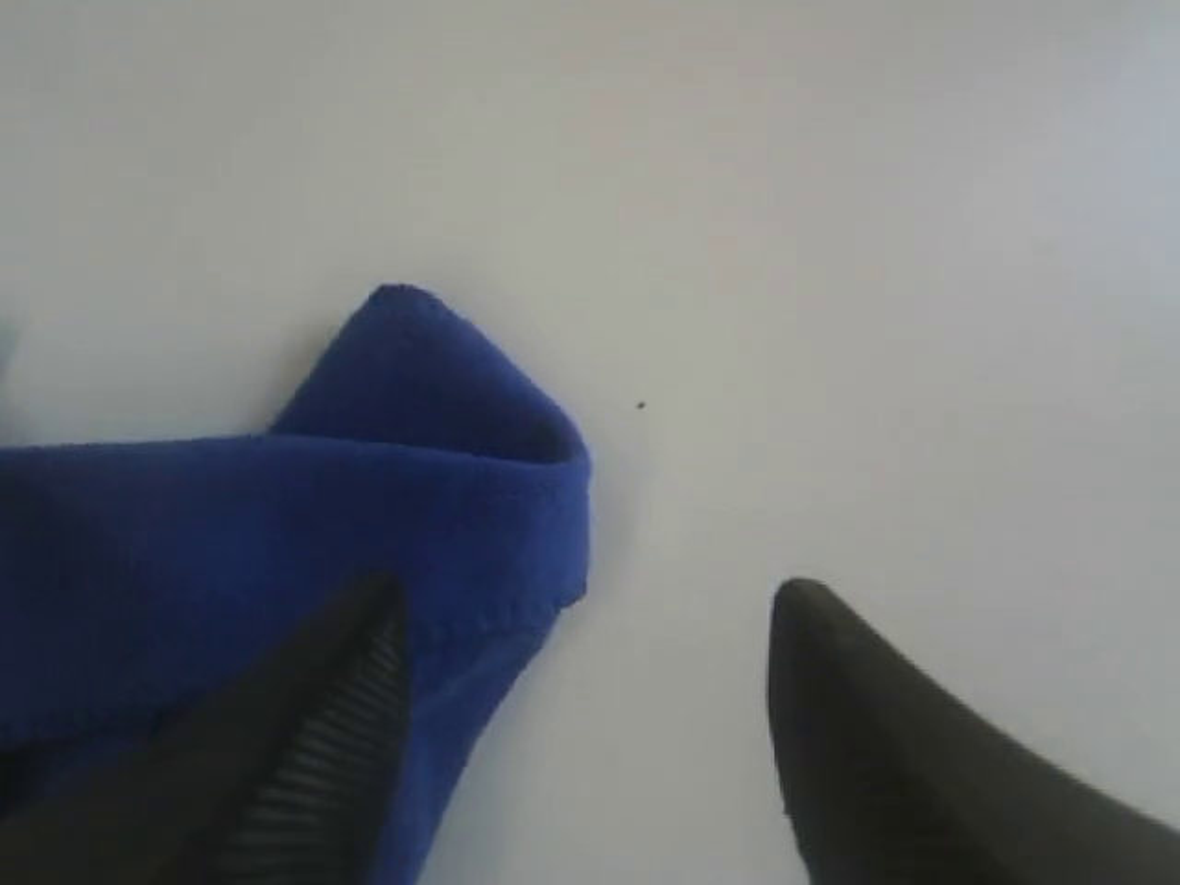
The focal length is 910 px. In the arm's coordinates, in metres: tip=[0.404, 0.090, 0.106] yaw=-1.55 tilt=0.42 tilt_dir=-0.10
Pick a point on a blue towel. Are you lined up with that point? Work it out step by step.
Blue towel: pixel (161, 563)
Going straight down, the gripper lands at: (557, 573)
Offset right in the picture ≈ -0.076 m
Offset up in the picture ≈ 0.004 m
Picture right, in the arm's axes = (cos(yaw), sin(yaw)) = (cos(-1.55), sin(-1.55)) = (0.021, -1.000)
Picture up, in the arm's axes = (-sin(yaw), cos(yaw)) = (1.000, 0.021)
Move = offset right × picture right + offset up × picture up = -0.076 × (0.021, -1.000) + 0.004 × (1.000, 0.021) = (0.002, 0.076) m
New position = tip + move = (0.404, 0.090) + (0.002, 0.076) = (0.406, 0.166) m
Distance to move = √(0.002² + 0.076²) = 0.076 m
Lined up (within 0.02 m)? 0.076 ≥ 0.02, so no
